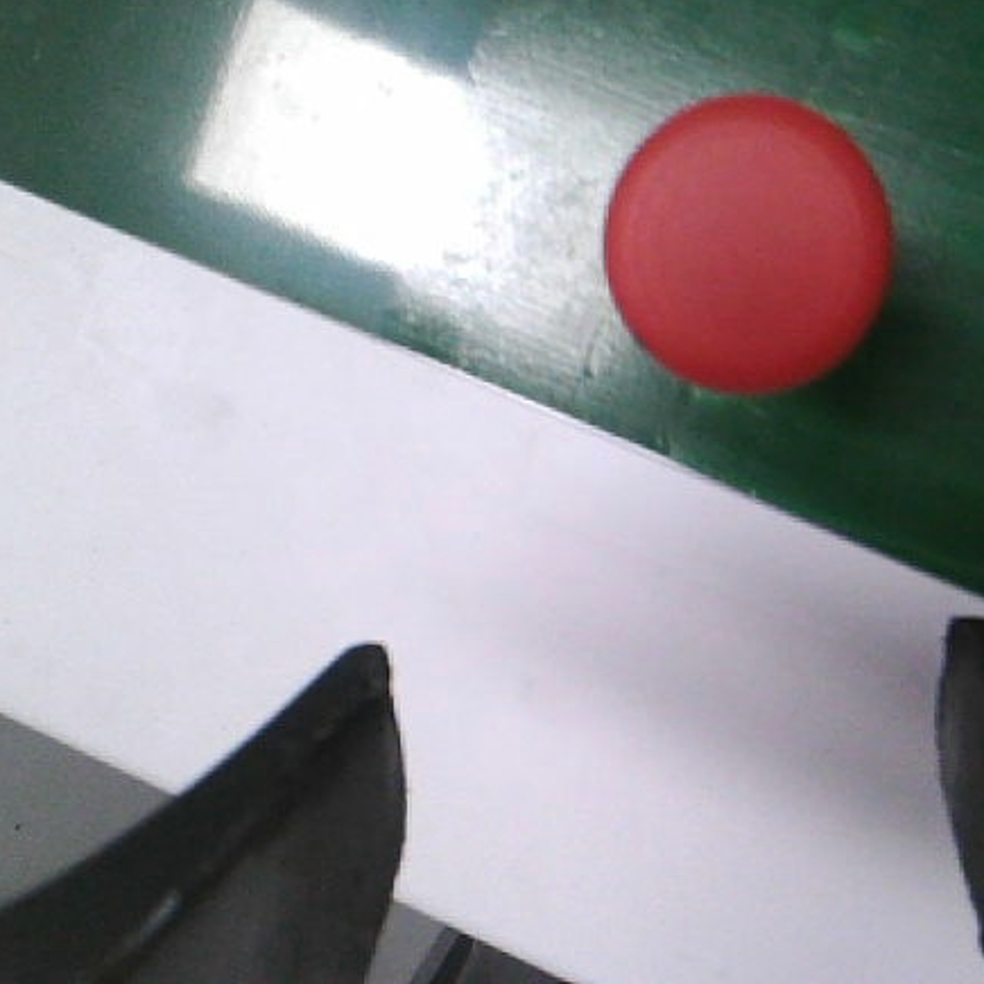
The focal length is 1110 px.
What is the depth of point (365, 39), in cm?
22.3
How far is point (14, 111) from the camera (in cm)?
23.2
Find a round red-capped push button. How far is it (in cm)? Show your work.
Position in the image: (747, 231)
Edge pixels: (749, 96), (749, 392)
Apparent span = 392 - 96 = 296 px
True span ≈ 2.6 cm
Distance from the camera = focal length * true span / apparent span = 1110 * 2.6 / 296 = 9.8 cm
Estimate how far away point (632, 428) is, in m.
0.226
